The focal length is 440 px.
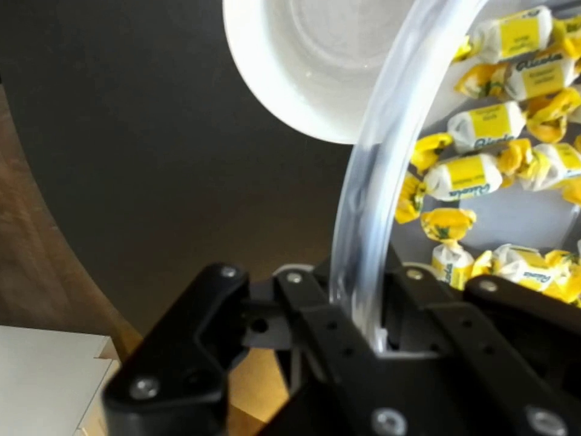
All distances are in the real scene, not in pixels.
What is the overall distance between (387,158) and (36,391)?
179.3 centimetres

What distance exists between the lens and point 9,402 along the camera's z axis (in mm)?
1468

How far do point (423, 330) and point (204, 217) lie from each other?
0.372 m

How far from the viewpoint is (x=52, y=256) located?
153.2 centimetres

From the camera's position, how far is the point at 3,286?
64.47 inches

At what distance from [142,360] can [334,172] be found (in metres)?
0.333

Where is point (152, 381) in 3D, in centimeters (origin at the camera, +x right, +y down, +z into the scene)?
(-2.7, 3.2, 8.6)

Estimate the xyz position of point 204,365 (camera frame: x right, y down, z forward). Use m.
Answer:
(-0.018, 0.030, 0.090)

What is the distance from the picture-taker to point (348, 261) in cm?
13.4

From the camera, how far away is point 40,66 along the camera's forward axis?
387mm

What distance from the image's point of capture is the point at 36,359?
1636mm

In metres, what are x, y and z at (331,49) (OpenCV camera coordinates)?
(0.030, -0.126, 0.333)

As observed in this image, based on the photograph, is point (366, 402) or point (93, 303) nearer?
point (366, 402)

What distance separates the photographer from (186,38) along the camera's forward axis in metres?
0.354

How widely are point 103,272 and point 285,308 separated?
0.483 meters

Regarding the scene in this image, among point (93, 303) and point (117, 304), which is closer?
point (117, 304)

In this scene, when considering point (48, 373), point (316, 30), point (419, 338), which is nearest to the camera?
point (419, 338)

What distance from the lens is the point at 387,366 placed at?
0.084 meters

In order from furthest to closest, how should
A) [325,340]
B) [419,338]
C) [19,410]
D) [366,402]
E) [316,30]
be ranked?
[19,410]
[316,30]
[419,338]
[325,340]
[366,402]

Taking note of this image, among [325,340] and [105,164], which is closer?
[325,340]

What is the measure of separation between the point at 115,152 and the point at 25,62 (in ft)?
0.347

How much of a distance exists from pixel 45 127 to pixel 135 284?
212mm

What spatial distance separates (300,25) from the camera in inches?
12.78
